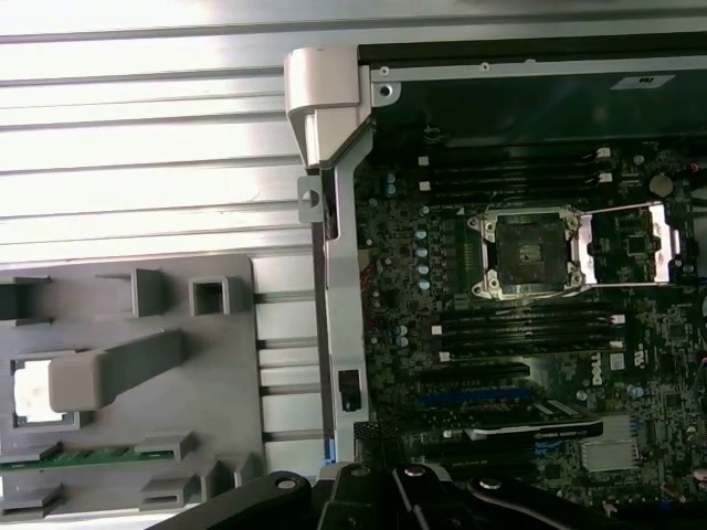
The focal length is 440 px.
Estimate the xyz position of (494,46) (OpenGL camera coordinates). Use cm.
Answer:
(7.1, 11.0, -21.5)

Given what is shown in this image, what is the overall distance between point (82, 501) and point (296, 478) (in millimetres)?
367

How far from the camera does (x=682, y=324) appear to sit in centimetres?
36.5

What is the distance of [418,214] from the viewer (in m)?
0.36

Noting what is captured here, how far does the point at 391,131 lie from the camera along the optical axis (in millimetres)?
318

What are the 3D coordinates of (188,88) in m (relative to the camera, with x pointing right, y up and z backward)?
(-0.144, 0.159, -0.384)

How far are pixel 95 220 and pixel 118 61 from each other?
5.60 inches

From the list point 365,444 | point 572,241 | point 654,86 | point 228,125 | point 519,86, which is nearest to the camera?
point 365,444

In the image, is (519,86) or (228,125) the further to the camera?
(228,125)

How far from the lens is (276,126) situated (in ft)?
1.26

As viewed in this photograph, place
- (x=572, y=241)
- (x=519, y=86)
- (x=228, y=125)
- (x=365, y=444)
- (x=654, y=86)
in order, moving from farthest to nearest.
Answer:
1. (x=228, y=125)
2. (x=572, y=241)
3. (x=654, y=86)
4. (x=519, y=86)
5. (x=365, y=444)

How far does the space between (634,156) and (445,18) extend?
204mm

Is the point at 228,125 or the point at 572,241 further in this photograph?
the point at 228,125

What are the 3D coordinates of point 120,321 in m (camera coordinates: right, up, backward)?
(-0.196, -0.044, -0.370)

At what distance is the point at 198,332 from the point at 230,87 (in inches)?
8.50

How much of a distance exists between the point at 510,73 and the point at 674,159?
24.9 centimetres

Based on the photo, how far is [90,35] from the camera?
1.257ft

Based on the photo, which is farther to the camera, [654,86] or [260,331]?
[260,331]

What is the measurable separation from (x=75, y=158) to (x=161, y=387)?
213mm

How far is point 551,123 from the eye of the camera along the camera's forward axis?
32.0 centimetres

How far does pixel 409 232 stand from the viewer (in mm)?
362

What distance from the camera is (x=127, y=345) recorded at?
0.28 m

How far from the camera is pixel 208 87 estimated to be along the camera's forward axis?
384 mm
